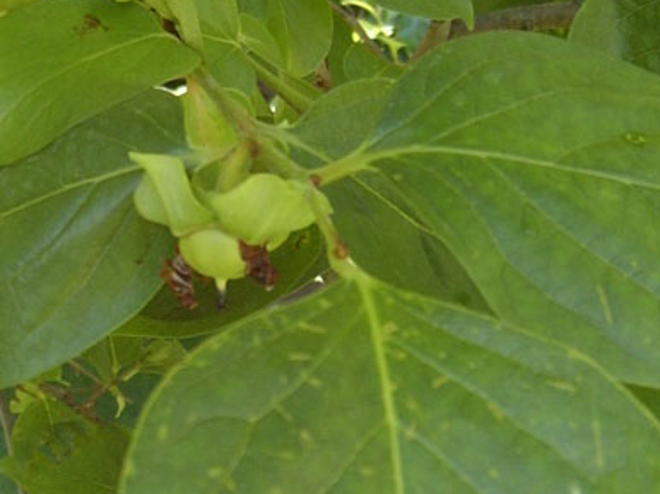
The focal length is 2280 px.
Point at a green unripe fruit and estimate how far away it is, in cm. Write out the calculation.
Position in the image: (265, 209)
Edge pixels: (216, 212), (315, 204)
Size in the image = √((315 - 216)² + (212 - 204)²) = 99 px
Physical size ≈ 1.9 cm
Depth = focal length · physical size / size in the image = 2280 · 1.9 / 99 = 43.8 cm
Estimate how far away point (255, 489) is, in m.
0.391
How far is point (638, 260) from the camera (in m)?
0.437
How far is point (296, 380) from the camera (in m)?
0.404
